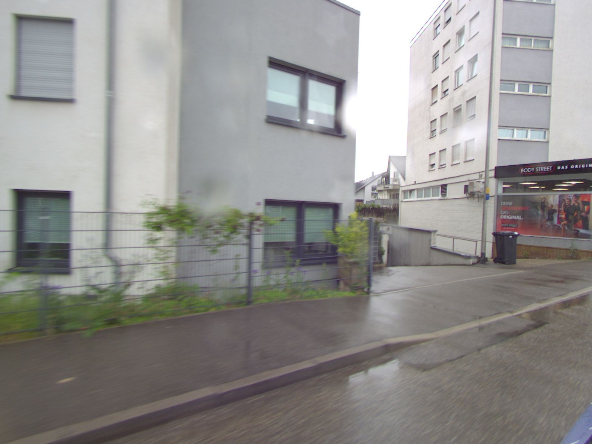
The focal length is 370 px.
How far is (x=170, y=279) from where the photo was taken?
6.93 m

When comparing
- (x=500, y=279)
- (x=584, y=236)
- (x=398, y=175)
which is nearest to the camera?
(x=500, y=279)

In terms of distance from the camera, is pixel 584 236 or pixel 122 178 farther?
pixel 584 236

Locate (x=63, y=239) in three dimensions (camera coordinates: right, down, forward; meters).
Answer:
(-4.11, 0.29, 6.71)

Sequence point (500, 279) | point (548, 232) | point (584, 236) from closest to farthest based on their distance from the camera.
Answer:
1. point (500, 279)
2. point (584, 236)
3. point (548, 232)

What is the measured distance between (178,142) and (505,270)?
8.77 metres

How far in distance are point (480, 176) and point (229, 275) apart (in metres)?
16.1

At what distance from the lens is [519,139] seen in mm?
22686

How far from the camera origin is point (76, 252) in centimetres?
652

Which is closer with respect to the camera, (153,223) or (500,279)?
(153,223)

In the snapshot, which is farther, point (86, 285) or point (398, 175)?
point (398, 175)

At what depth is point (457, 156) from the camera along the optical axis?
2909 cm

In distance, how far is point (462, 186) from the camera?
20.7m

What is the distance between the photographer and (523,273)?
958cm

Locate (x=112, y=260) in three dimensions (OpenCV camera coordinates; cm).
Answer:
(-319, 65, 656)

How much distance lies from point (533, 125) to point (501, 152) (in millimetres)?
2684

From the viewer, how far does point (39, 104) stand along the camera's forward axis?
20.9 ft

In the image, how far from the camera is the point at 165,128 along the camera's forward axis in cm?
655

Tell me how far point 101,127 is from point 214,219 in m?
3.22

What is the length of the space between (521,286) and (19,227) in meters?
9.73

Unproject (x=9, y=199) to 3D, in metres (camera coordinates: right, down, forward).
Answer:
(-4.84, -0.37, 6.42)

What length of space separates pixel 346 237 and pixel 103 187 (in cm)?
447

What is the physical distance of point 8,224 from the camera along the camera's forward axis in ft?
21.1
